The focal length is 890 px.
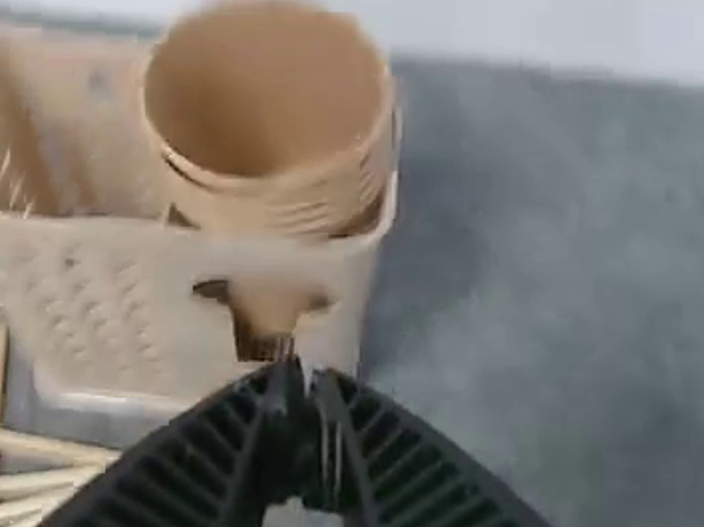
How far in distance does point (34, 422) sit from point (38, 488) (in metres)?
0.029

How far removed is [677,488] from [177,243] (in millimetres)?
250

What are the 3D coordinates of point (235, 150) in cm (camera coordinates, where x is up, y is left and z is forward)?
(4.2, 4.3, 33.4)

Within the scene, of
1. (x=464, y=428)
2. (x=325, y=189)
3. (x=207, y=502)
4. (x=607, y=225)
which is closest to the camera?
(x=207, y=502)

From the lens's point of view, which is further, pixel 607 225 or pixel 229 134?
pixel 607 225

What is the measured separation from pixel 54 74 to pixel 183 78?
0.057 m

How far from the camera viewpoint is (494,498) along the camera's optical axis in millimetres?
100

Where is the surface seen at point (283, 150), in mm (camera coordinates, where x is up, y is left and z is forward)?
(43, 26, 341)

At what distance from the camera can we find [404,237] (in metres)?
0.452

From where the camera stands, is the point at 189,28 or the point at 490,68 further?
the point at 490,68

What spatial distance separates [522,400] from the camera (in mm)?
410

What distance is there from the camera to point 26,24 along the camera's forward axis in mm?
517

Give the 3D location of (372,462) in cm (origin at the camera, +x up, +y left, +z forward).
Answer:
(-2.4, -0.3, 10.9)

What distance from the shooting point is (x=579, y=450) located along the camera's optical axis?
399mm

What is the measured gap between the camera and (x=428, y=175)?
473 millimetres

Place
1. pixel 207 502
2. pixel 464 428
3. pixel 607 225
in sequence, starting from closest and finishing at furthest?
pixel 207 502 < pixel 464 428 < pixel 607 225

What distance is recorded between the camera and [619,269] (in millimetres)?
448

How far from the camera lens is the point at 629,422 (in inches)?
16.03

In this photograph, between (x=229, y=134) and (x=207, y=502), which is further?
(x=229, y=134)

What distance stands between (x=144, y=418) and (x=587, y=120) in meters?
0.286

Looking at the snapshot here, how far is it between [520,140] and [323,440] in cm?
39.0

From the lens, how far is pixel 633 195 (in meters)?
0.472

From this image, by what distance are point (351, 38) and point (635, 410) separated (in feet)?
0.745
